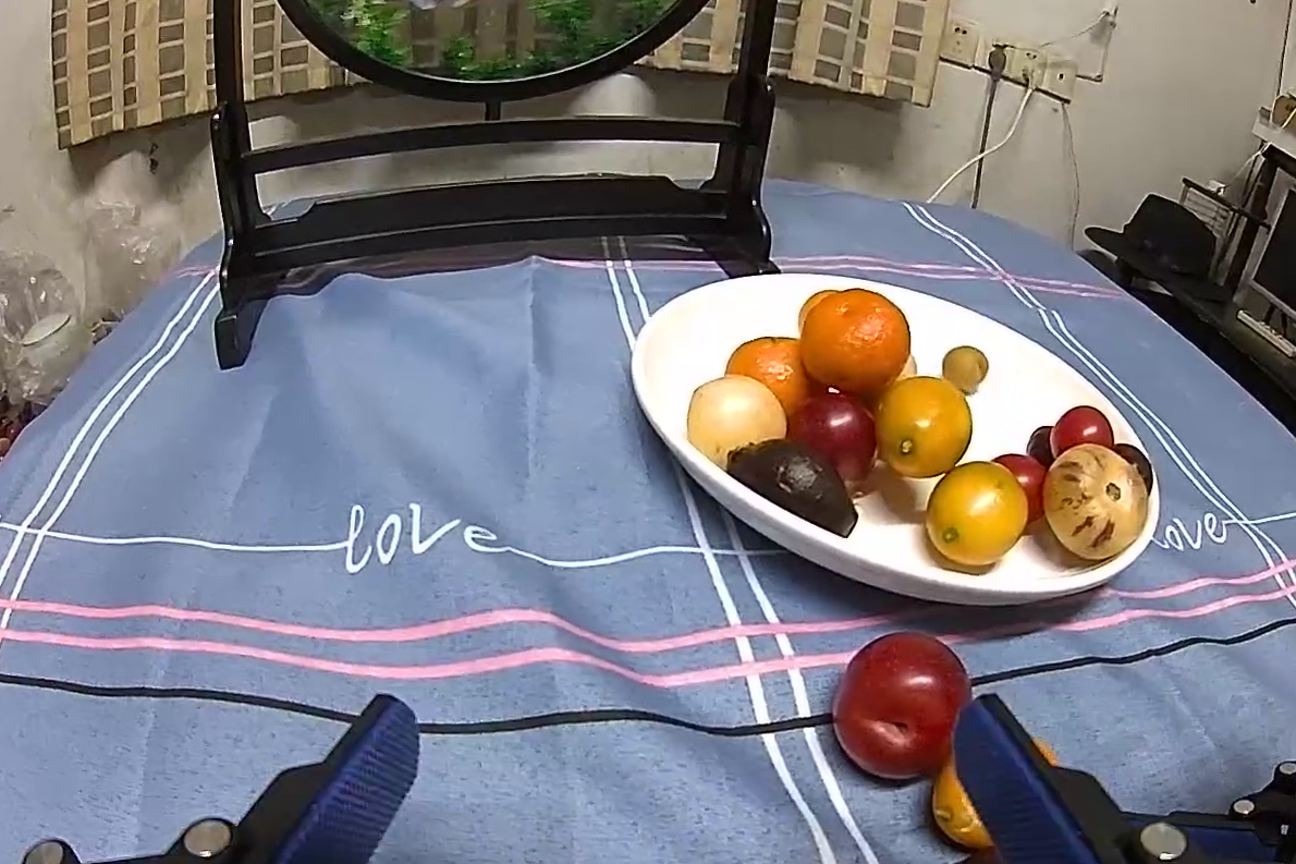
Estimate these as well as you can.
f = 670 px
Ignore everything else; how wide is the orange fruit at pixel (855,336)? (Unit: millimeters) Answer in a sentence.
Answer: The real width of the orange fruit at pixel (855,336) is roughly 42 mm.
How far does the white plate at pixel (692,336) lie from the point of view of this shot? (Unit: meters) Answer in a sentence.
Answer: Measured from the camera, the white plate at pixel (692,336) is 0.33 m away.
